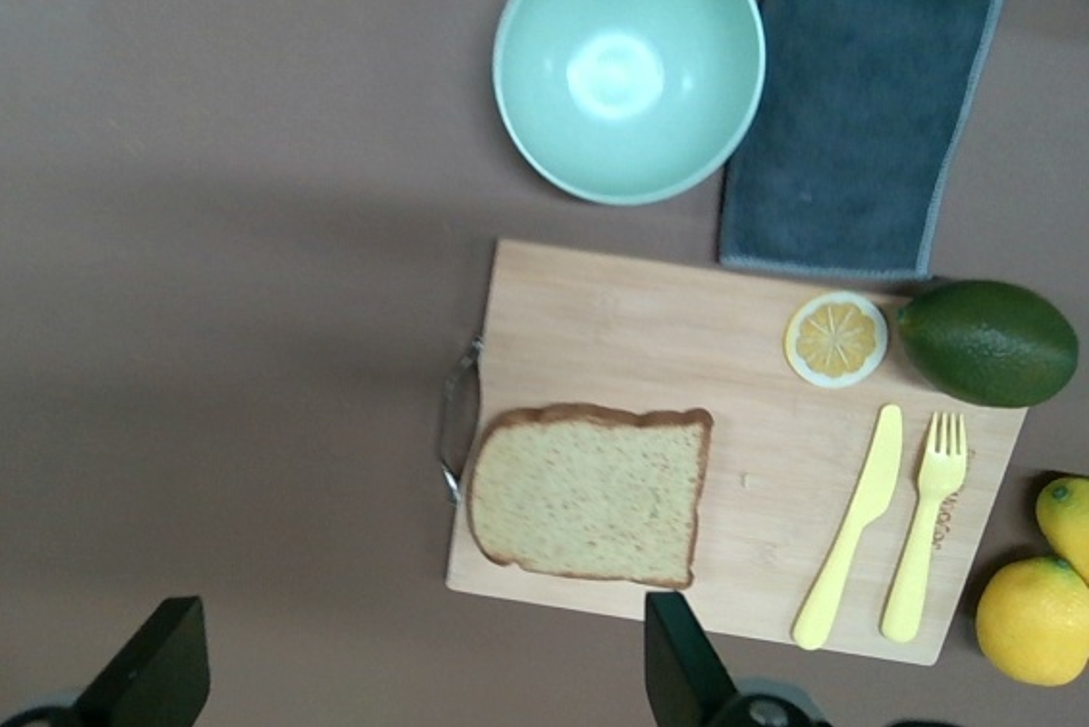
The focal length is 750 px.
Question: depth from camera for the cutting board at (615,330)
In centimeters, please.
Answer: About 44.7 cm

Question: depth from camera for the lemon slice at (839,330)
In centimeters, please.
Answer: About 43.4 cm

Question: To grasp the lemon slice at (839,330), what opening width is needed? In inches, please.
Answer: About 2.2 in

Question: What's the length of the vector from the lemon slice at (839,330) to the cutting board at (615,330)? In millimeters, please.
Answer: About 129 mm

